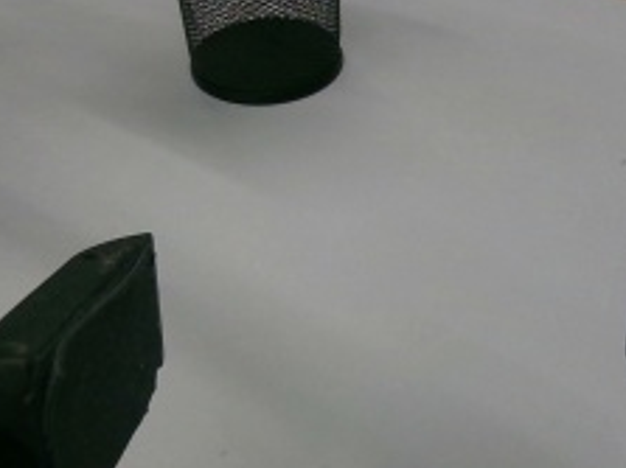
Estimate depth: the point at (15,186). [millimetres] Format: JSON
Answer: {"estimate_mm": 273}
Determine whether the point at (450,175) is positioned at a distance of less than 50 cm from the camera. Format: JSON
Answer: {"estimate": true}
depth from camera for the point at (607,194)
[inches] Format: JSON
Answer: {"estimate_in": 9.9}
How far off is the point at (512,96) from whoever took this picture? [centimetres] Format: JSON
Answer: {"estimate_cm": 30.5}
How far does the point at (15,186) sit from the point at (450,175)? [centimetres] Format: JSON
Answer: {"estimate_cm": 19.1}
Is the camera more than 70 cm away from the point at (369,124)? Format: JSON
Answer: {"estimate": false}
